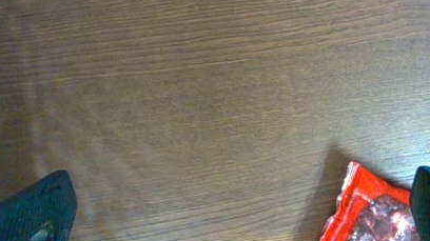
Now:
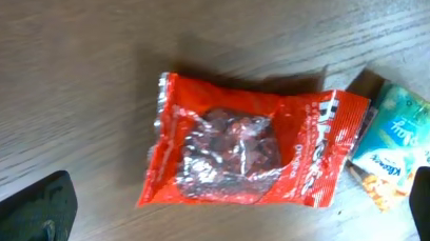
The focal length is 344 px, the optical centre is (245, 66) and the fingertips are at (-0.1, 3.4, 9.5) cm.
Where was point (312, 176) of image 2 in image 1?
out of view
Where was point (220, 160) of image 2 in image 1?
out of view
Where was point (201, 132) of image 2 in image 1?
[371, 212]
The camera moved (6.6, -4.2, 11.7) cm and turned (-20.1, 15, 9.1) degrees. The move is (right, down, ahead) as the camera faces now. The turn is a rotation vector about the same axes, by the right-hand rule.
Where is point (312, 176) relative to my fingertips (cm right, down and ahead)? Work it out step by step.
In image 1: out of view, so can't triangulate
Depth: about 28.2 cm
Right of the camera = (x - centre x) * depth / focal length = (312 - 245) * 28.2 / 344 = 5.5 cm
Down from the camera = (y - centre y) * depth / focal length = (176 - 66) * 28.2 / 344 = 9.0 cm
From the fingertips = (right, down, depth) - fingertips = (5.5, 9.0, 28.2) - (-0.1, 3.4, 9.5) = (5.6, 5.6, 18.7) cm
Is that point where the fingertips would close? no
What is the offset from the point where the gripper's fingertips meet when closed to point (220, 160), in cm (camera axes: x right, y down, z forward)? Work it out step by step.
In image 1: out of view, so can't triangulate
Depth: about 24.2 cm
Right of the camera = (x - centre x) * depth / focal length = (220 - 245) * 24.2 / 344 = -1.8 cm
Down from the camera = (y - centre y) * depth / focal length = (160 - 66) * 24.2 / 344 = 6.6 cm
From the fingertips = (right, down, depth) - fingertips = (-1.8, 6.6, 24.2) - (-0.1, 3.4, 9.5) = (-1.7, 3.2, 14.7) cm
Is that point where the fingertips would close? no
